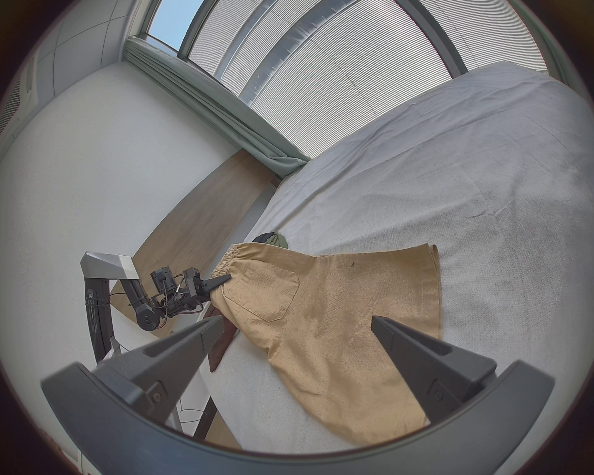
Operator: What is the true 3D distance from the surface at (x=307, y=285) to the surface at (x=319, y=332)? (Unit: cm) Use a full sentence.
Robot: Measured in 3D, the distance from the surface at (x=307, y=285) to the surface at (x=319, y=332) is 10.2 cm.
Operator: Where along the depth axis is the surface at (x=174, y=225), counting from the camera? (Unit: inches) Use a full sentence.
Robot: The camera sees the surface at (x=174, y=225) at a depth of 32.1 in.
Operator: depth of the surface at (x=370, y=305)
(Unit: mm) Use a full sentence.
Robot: From the viewpoint of this photo, the surface at (x=370, y=305) is 214 mm away.
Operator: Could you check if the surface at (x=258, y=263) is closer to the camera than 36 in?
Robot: Yes.
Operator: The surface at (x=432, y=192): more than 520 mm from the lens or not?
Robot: No.
